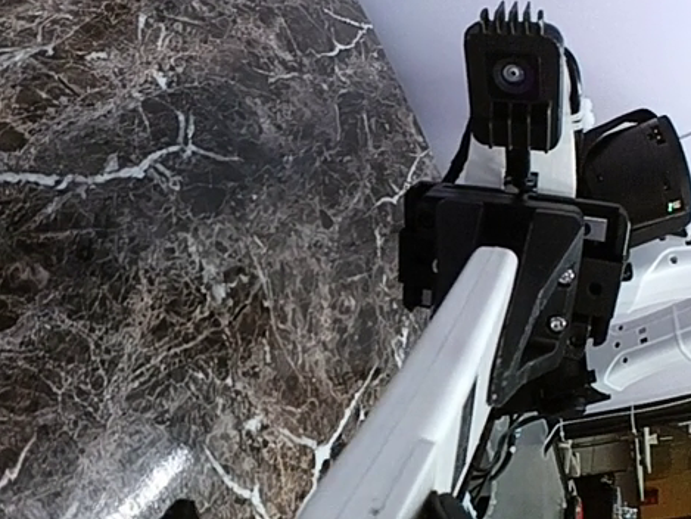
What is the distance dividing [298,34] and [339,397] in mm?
322

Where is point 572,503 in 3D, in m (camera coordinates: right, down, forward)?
(0.440, 0.461, 0.824)

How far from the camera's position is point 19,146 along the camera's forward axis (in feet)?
0.659

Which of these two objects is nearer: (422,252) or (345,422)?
(422,252)

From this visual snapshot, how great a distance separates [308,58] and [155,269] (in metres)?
0.276

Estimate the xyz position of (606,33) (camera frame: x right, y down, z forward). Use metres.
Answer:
(0.340, -0.285, 0.547)

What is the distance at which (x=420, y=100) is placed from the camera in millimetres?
675

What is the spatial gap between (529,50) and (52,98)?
0.224 meters

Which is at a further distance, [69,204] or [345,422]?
[345,422]

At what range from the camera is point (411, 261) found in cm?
22.3

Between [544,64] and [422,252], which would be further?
[422,252]

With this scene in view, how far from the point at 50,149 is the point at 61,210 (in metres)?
0.032

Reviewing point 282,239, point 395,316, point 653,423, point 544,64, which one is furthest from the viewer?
point 653,423

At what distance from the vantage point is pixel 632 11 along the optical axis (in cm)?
52.0

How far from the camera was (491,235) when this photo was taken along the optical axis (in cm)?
19.4

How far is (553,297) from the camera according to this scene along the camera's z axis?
0.604ft

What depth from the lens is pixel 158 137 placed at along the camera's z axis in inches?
10.85

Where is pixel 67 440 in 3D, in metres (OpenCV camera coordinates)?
(-0.121, 0.081, 0.189)

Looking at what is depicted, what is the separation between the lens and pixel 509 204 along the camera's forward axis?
7.64 inches

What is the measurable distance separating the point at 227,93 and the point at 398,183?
0.240 meters

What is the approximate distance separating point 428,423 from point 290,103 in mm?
350

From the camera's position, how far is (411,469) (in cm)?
8.3

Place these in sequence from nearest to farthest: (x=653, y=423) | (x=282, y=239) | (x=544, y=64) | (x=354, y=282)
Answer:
1. (x=544, y=64)
2. (x=282, y=239)
3. (x=354, y=282)
4. (x=653, y=423)
